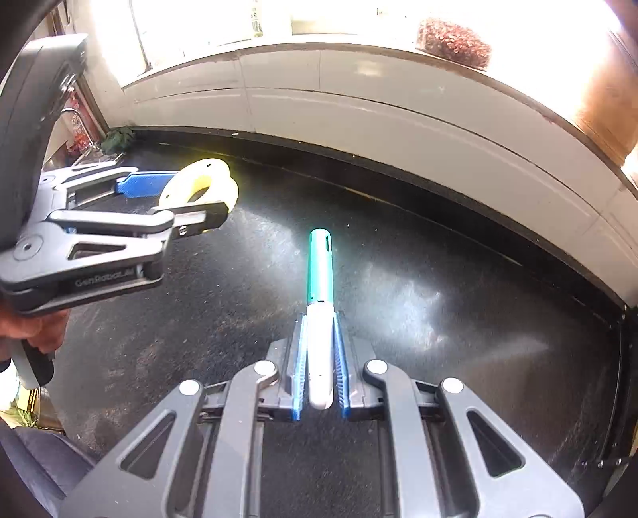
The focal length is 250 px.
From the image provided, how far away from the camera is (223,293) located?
229mm

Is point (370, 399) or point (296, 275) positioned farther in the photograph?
point (296, 275)

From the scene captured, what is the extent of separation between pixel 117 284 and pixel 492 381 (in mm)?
280

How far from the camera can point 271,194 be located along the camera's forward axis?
0.976 ft

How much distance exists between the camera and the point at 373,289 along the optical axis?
0.736ft

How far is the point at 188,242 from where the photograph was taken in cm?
26.6

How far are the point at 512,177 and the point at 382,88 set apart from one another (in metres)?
0.154

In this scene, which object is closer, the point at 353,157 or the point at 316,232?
the point at 316,232

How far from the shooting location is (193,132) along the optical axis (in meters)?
0.349

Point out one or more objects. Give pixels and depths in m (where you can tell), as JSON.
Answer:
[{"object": "spool", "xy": [201, 183], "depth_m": 0.163}, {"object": "green cap", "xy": [320, 263], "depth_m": 0.135}, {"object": "sink tap", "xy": [71, 109]}]

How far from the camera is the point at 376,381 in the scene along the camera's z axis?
7.1 cm

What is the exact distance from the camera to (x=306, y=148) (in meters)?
0.281

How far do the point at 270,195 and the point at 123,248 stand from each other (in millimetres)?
236

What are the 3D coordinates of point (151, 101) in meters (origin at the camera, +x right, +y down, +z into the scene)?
(-0.357, -0.337, 0.338)

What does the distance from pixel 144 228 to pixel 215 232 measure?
0.186 m

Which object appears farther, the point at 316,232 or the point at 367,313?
the point at 367,313

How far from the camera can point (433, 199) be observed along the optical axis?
24.0 centimetres

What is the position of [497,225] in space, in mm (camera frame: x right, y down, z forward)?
(191, -38, 213)
